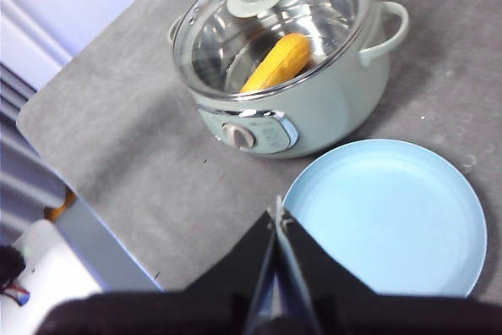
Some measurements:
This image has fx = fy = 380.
**Question:** If we only count the gripper's forward direction, how far is the plate @ (390, 209) from the fingertips? No need to be exact.
**Answer:** 23 cm

**Question:** In this wrist-cam shot, is the plate @ (390, 209) on the left or the right side of the fingers?
**Answer:** right

**Question:** Along the hand's own axes, what displacement gets it to the yellow corn @ (290, 55)? No need to be exact.
**Answer:** right by 2 cm, up by 1 cm and forward by 36 cm

